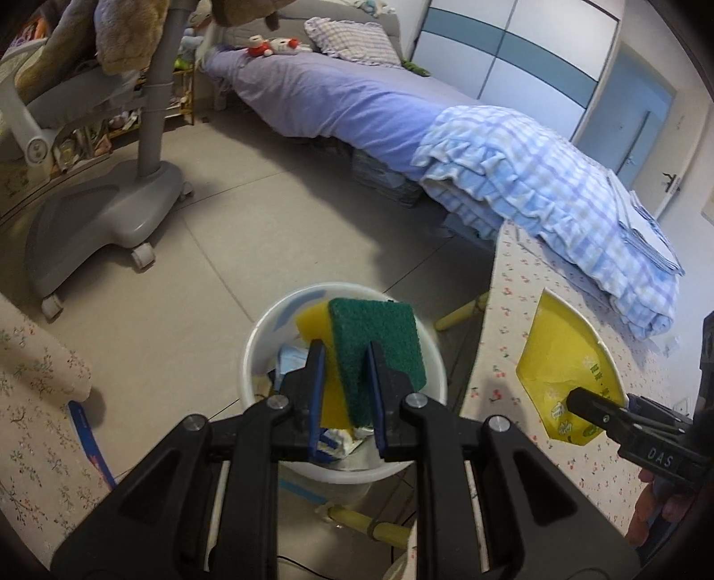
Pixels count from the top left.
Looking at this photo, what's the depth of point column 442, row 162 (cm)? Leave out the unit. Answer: 49.5
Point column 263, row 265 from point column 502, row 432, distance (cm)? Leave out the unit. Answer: 64.8
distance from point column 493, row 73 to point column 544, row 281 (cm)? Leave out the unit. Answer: 233.1
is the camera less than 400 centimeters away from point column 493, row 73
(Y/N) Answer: Y
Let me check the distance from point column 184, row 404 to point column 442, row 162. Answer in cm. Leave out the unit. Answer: 68.8
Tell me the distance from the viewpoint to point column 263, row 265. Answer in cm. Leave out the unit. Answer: 65.3
